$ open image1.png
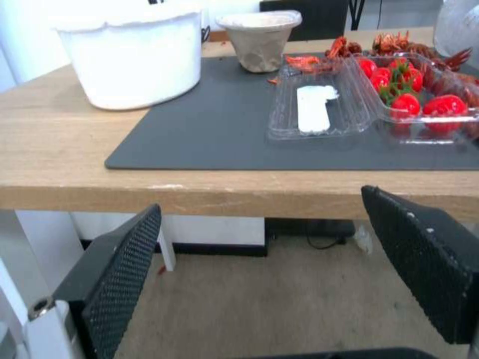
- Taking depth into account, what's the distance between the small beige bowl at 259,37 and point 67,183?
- Approx. 30.1 centimetres
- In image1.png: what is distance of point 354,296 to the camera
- Approx. 96.3 centimetres
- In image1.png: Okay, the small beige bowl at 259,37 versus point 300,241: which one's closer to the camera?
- The small beige bowl at 259,37
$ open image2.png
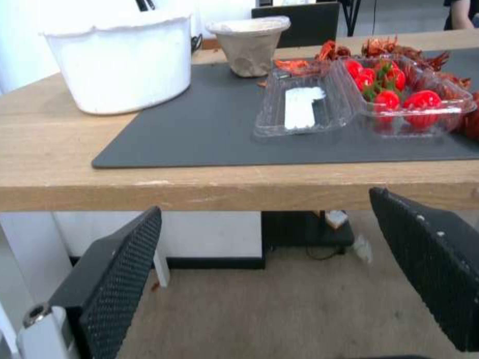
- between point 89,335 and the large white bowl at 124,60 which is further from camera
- The large white bowl at 124,60
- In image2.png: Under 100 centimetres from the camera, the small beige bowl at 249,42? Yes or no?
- Yes
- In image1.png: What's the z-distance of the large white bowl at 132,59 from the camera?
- Approx. 32.0 centimetres
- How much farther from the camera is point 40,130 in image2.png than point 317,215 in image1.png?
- 14.6 centimetres
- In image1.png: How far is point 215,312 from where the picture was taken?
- Approx. 94.5 centimetres
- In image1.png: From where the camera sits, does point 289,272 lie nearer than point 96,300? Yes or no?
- No
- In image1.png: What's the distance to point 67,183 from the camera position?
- Approx. 23.5 centimetres
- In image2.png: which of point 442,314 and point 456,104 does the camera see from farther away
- Point 456,104
